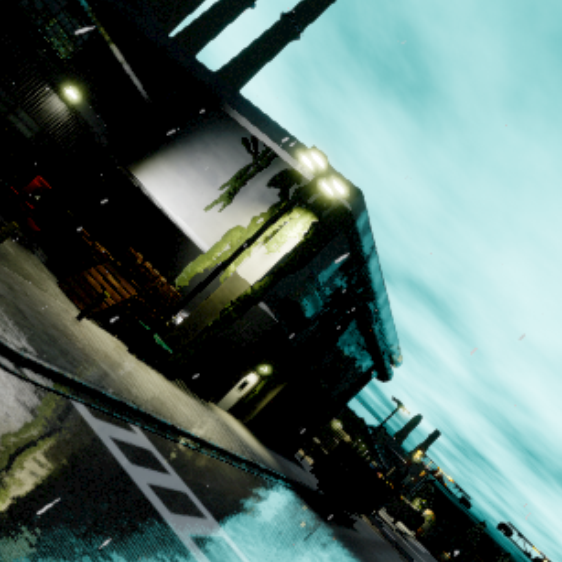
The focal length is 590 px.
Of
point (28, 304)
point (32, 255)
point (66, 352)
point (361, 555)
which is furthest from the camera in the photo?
point (361, 555)

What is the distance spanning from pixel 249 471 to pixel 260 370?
316 inches

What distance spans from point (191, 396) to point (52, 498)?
55.7 ft

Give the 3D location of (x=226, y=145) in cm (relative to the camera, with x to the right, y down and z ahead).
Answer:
(-223, -578, 2782)

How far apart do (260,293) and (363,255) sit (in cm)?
579

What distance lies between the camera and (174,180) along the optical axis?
27707 mm

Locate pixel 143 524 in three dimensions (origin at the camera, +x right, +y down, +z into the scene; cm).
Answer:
(-232, 423, 995)

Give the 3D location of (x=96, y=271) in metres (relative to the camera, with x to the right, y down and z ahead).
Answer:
(-6.59, -0.12, 22.74)

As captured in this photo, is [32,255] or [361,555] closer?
[32,255]

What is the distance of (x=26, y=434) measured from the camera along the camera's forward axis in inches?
372

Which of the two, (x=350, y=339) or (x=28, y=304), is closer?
(x=28, y=304)

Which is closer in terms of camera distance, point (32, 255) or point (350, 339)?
point (32, 255)

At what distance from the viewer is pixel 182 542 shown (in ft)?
34.8

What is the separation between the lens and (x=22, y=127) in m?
25.1

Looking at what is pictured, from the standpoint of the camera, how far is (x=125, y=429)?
46.1ft

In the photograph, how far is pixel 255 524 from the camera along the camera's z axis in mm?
16260

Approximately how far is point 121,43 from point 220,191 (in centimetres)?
1086

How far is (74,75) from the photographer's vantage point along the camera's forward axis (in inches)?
988

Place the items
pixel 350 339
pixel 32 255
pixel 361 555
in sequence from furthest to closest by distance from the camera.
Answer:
pixel 350 339
pixel 361 555
pixel 32 255

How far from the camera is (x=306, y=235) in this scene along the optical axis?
2402 centimetres

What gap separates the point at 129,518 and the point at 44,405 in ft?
9.36

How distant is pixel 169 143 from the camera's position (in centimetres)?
2871

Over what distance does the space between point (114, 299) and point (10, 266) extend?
4214 millimetres
